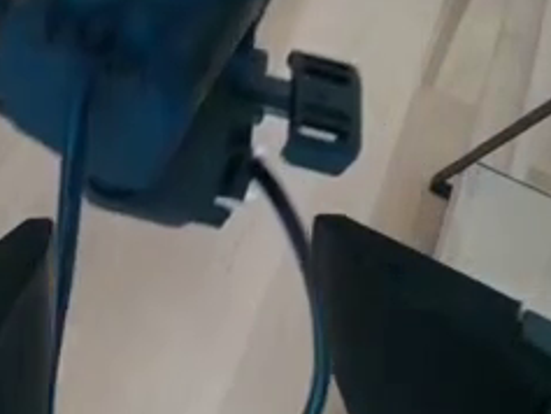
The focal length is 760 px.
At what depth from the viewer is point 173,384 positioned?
46.1cm

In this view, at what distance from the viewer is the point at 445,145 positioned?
1.850 ft

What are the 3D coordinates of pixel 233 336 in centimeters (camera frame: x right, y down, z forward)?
(-2.8, 7.9, 48.0)

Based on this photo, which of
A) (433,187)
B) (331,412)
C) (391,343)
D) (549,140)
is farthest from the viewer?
(549,140)

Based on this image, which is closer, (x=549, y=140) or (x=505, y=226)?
(x=505, y=226)

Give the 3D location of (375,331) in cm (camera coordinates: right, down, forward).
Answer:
(1.1, 1.4, 9.1)

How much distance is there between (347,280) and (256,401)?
0.39 m

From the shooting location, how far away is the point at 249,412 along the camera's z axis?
47.0 cm

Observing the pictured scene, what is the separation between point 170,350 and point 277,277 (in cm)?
8.4

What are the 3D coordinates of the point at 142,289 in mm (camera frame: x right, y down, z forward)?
(-84, 52, 471)

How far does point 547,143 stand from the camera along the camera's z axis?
58.9cm

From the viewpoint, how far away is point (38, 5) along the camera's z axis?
0.17m

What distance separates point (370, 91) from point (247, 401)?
0.769 ft

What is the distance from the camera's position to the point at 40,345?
0.09 meters

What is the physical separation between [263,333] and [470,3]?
1.017 ft

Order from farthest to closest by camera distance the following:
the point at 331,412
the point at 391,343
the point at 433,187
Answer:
the point at 433,187
the point at 331,412
the point at 391,343

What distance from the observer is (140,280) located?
0.47 m

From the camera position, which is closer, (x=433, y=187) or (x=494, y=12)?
(x=433, y=187)

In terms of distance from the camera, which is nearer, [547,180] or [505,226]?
[505,226]

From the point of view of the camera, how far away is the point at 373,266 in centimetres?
9.1

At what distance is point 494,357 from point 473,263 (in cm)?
43.2

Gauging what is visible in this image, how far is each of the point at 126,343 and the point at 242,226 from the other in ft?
0.35

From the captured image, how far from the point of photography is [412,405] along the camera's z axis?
0.09 metres
